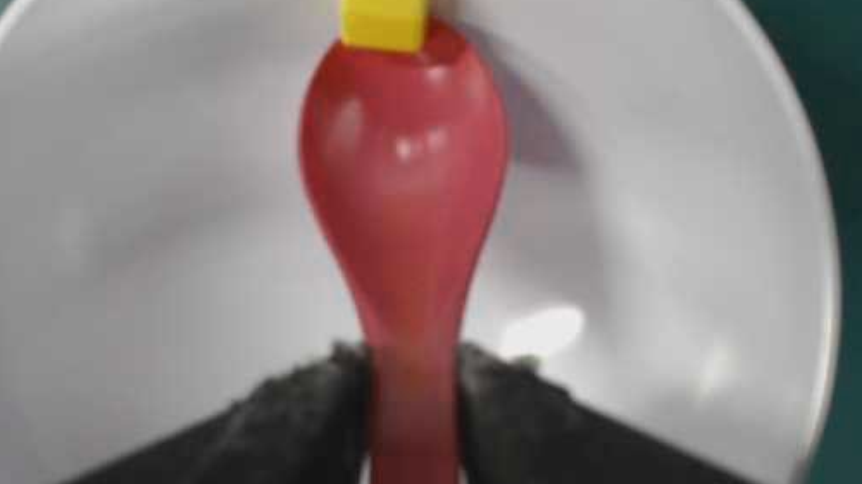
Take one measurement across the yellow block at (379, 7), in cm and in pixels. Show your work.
Physical size: about 1.5 cm
Edges: (340, 3), (427, 13)
Size in pixels = sqrt((427 - 340)^2 + (13 - 3)^2) = 88 px
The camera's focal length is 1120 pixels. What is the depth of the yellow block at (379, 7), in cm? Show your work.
Depth = focal length * physical size / size in pixels = 1120 * 1.5 / 88 = 19.1 cm
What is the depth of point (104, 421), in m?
0.21
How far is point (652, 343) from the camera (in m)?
0.22
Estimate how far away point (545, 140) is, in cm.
22.2
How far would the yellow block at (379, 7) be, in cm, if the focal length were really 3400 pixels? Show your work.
Depth = focal length * physical size / size in pixels = 3400 * 1.5 / 88 = 58.0 cm
